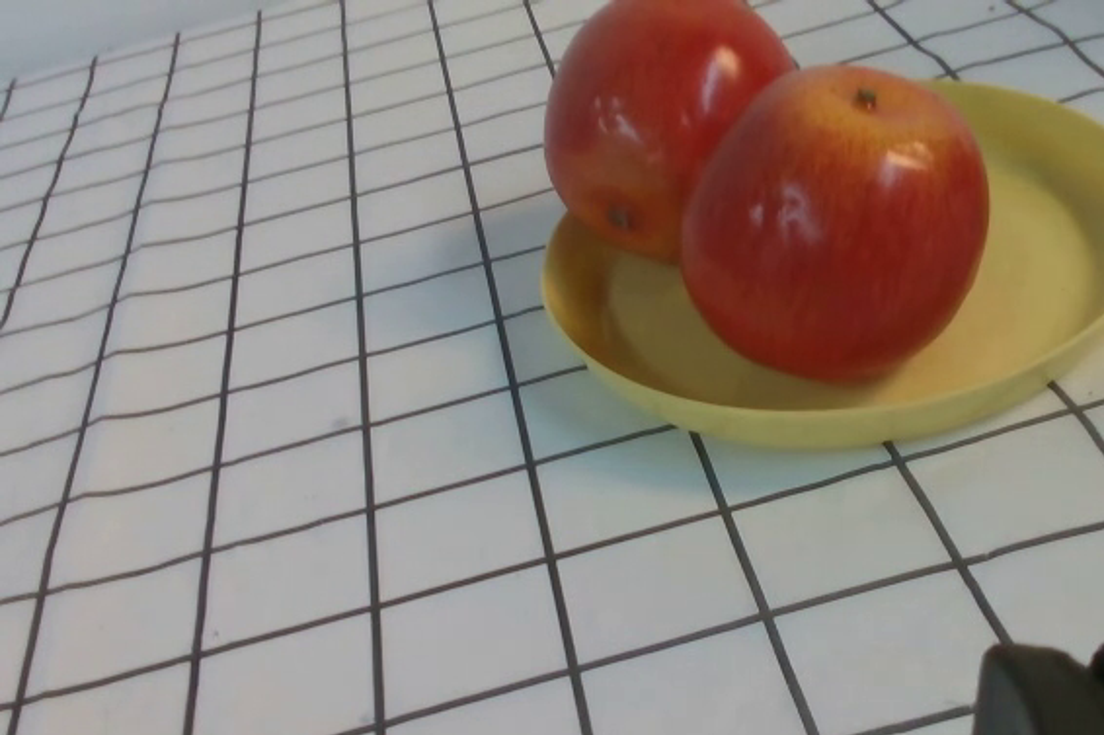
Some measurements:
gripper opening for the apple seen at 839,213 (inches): 2.9
